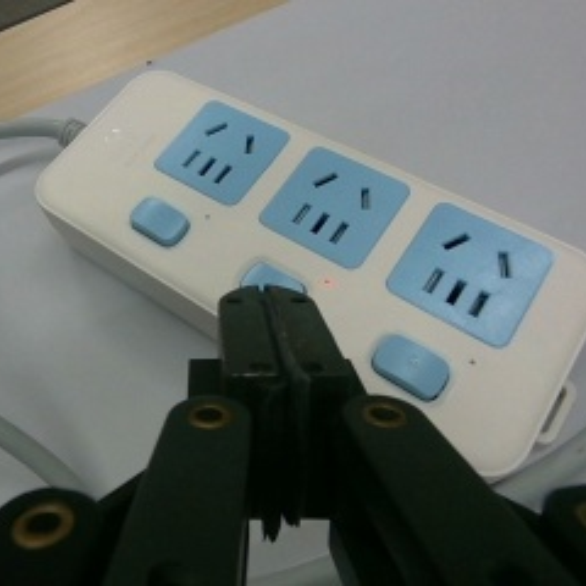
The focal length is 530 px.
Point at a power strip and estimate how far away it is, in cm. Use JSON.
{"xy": [198, 194], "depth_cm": 16.6}
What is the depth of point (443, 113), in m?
0.203
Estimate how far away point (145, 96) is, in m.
0.189
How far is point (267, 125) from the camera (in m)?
0.174
